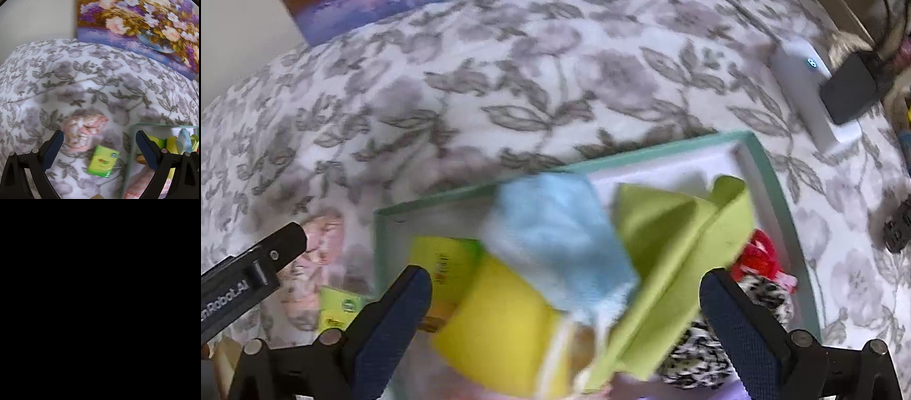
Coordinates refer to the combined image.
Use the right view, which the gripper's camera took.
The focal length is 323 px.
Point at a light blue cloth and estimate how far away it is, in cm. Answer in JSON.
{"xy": [557, 229], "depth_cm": 15.0}
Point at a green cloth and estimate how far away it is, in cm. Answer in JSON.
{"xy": [683, 245], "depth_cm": 17.1}
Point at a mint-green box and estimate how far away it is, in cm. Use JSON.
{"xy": [780, 205], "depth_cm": 18.9}
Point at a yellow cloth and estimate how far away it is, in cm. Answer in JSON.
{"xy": [504, 323], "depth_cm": 14.8}
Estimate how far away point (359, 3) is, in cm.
32.2
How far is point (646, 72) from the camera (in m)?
0.27
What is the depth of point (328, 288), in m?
0.19
